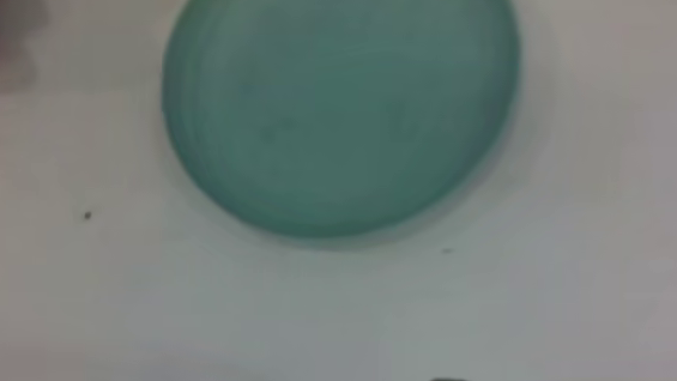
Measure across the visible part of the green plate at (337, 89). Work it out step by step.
Physical size: about 19.9 cm
Edge pixels: (163, 97), (513, 97)
Size in the image = 513 - 163 = 350 px
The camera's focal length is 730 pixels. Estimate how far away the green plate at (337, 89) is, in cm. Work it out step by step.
Depth = focal length * physical size / size in the image = 730 * 19.9 / 350 = 41.5 cm
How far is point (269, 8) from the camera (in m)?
0.438
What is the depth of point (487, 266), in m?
0.371
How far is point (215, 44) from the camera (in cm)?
43.8
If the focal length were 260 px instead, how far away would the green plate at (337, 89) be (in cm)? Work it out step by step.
Depth = focal length * physical size / size in the image = 260 * 19.9 / 350 = 14.8 cm
